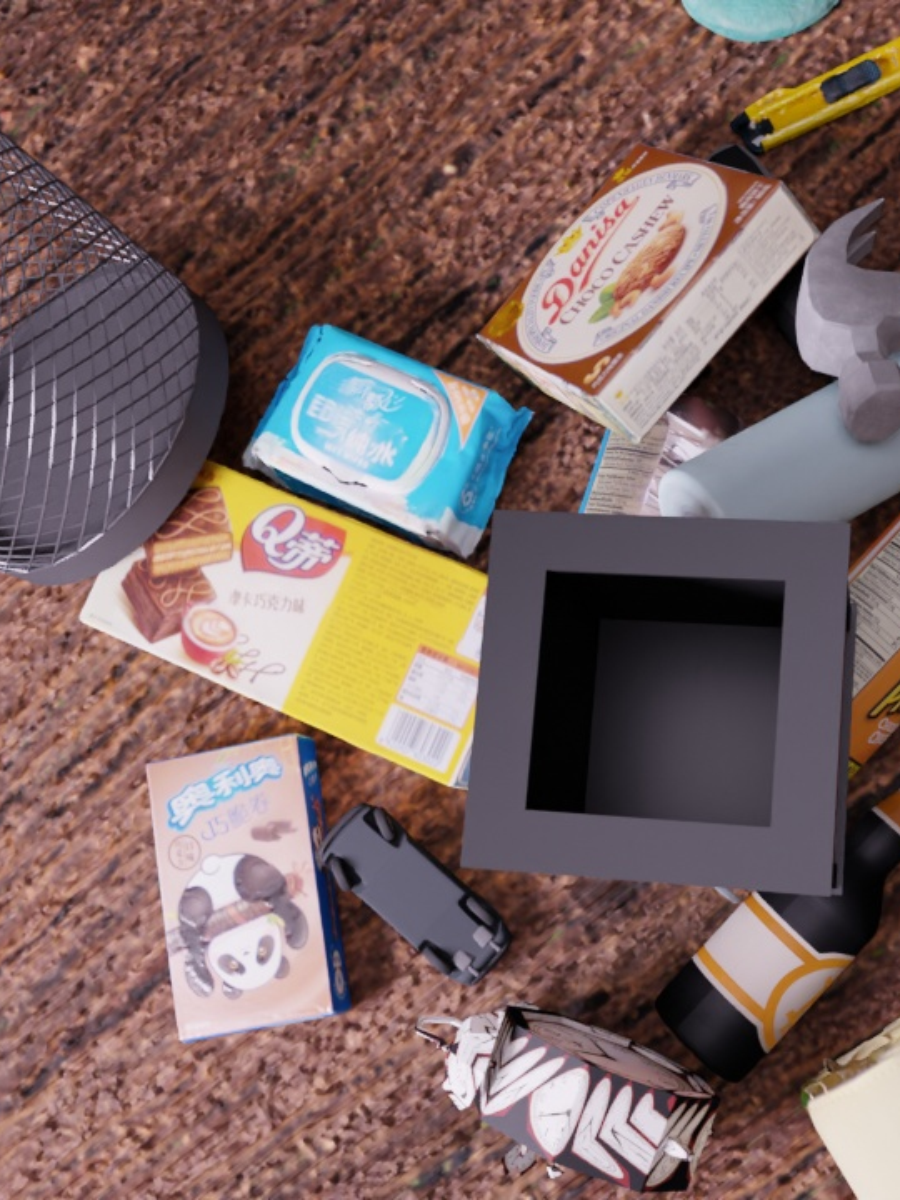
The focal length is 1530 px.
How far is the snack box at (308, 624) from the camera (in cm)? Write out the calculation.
Endpoints: (90, 588), (470, 755)
Real span ~ 22.6 cm
Apparent span = sqrt((470 - 90)**2 + (755 - 588)**2) = 415 px
Distance = focal length * real span / apparent span = 1530 * 22.6 / 415 = 83.3 cm
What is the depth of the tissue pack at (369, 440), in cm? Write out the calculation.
Endpoints: (274, 394), (501, 488)
Real span ~ 13.6 cm
Apparent span = sqrt((501 - 274)**2 + (488 - 394)**2) = 246 px
Distance = focal length * real span / apparent span = 1530 * 13.6 / 246 = 84.6 cm
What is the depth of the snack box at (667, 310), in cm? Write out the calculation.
Endpoints: (747, 169), (554, 399)
Real span ~ 15.8 cm
Apparent span = sqrt((747 - 554)**2 + (399 - 169)**2) = 300 px
Distance = focal length * real span / apparent span = 1530 * 15.8 / 300 = 80.6 cm
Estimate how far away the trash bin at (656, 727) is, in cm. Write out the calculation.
Endpoints: (479, 709), (846, 709)
Real span ~ 15.9 cm
Apparent span = 846 - 479 = 367 px
Distance = focal length * real span / apparent span = 1530 * 15.9 / 367 = 66.3 cm
